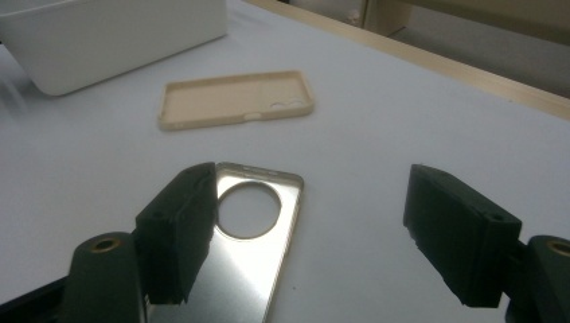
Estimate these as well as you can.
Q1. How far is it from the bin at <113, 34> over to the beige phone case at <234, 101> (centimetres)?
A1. 16.3 cm

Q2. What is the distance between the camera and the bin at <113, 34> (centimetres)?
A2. 33.7 cm

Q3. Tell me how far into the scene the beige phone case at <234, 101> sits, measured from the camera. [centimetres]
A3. 33.1 cm

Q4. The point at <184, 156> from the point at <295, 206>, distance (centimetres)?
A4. 11.7 cm

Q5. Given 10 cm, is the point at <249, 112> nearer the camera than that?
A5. No

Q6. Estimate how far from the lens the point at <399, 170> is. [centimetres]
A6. 26.0 cm

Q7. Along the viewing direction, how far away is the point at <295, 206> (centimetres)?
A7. 23.3 cm

